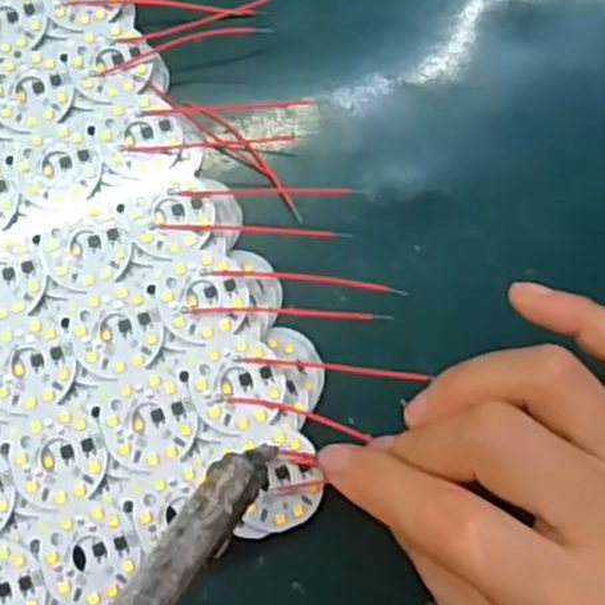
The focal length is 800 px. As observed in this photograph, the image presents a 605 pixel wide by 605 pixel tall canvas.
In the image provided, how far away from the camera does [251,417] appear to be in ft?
0.882

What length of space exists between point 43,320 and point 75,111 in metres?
0.076

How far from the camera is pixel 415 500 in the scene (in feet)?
0.762

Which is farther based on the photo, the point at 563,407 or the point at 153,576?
the point at 563,407

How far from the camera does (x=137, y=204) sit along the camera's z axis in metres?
0.273

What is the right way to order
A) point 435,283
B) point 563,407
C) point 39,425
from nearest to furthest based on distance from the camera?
1. point 563,407
2. point 39,425
3. point 435,283

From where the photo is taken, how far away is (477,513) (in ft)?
0.744

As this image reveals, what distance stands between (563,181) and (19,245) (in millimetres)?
201

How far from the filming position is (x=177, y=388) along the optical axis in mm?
267

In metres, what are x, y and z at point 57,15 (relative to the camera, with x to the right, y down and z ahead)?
(-0.091, -0.107, 0.278)

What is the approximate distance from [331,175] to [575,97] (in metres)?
0.099

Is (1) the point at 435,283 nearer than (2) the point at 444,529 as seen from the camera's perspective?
No

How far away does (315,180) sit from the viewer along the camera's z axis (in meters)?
0.298

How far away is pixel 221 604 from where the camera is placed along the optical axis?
27.7cm

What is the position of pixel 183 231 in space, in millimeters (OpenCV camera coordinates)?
(-41, -25, 274)

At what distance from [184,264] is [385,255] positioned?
0.075 metres

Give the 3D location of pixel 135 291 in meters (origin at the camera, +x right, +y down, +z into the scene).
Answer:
(-0.057, -0.004, 0.270)

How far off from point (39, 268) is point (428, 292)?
0.453ft

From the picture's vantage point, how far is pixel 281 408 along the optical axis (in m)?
0.271

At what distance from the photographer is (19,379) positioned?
261mm

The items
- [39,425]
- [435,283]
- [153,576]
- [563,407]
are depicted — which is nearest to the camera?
[153,576]

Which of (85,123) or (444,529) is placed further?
(85,123)

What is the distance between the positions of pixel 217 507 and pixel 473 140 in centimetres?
16.8
